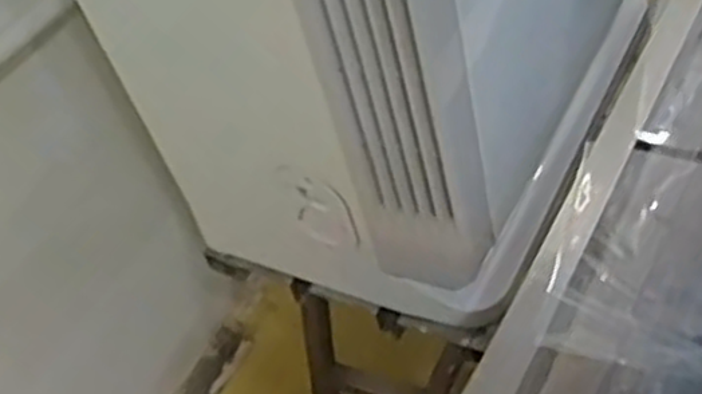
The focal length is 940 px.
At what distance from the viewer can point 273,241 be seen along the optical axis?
1116 mm

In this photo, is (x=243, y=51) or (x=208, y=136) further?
(x=208, y=136)

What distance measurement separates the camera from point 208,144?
3.342 ft

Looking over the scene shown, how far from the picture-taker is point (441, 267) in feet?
3.29

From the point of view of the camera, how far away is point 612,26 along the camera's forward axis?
1.22 m

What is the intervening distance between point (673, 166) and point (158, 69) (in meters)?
0.52

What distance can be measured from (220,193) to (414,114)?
34.5cm

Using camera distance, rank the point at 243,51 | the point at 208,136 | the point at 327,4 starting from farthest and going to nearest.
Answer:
the point at 208,136
the point at 243,51
the point at 327,4

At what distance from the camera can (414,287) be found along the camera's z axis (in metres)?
1.05

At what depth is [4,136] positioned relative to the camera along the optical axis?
52.41 inches

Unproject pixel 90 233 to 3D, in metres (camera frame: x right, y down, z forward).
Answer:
(-0.375, 0.050, 1.520)

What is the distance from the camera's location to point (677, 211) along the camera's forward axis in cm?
88.0

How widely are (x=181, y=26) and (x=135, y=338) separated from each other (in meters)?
0.86

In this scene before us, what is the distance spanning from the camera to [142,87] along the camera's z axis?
3.262 feet

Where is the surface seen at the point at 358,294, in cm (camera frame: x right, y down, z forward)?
(1.2, 11.0, 111.1)

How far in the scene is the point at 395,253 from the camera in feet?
3.32

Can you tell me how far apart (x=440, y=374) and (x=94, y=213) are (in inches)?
22.40

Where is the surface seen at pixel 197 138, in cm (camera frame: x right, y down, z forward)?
(-15.3, -6.2, 102.2)

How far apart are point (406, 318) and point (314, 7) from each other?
0.47 metres

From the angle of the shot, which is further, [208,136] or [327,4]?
[208,136]

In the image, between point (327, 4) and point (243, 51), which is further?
point (243, 51)

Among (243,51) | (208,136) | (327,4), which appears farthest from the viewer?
(208,136)

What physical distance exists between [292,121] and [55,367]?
2.538 feet
